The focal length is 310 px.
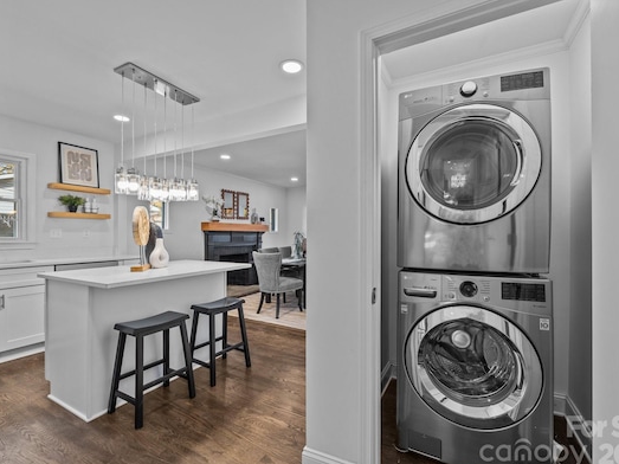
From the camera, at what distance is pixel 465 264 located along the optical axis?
150 cm

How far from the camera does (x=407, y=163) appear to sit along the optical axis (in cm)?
162

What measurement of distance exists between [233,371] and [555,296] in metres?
2.45

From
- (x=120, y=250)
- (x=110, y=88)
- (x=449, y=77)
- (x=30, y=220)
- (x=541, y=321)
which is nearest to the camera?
(x=541, y=321)

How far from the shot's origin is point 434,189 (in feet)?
5.26

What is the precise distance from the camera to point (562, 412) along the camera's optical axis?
6.35 ft

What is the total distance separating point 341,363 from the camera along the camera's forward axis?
1409mm

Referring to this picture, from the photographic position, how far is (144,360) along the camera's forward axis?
2.33 m

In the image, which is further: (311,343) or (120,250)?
(120,250)

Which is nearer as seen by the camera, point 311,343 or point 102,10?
point 311,343

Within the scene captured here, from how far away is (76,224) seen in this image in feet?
13.2

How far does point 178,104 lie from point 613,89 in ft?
10.8

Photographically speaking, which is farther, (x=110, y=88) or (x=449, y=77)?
(x=110, y=88)

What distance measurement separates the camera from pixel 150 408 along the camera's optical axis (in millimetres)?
2065

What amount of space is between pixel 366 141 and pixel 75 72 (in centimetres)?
249

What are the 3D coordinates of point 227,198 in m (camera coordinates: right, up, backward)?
(-1.63, 0.68, -6.23)

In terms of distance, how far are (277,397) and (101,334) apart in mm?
1264

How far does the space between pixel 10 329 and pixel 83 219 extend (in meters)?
1.55

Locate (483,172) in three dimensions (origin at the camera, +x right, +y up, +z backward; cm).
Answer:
(86, 30, -154)

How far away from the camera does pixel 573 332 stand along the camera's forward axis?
1.83m

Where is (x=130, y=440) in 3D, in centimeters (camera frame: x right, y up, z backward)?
(-100, -117, -175)

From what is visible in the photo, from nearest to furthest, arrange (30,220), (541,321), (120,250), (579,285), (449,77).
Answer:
1. (541,321)
2. (579,285)
3. (449,77)
4. (30,220)
5. (120,250)

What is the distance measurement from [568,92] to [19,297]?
4874 mm
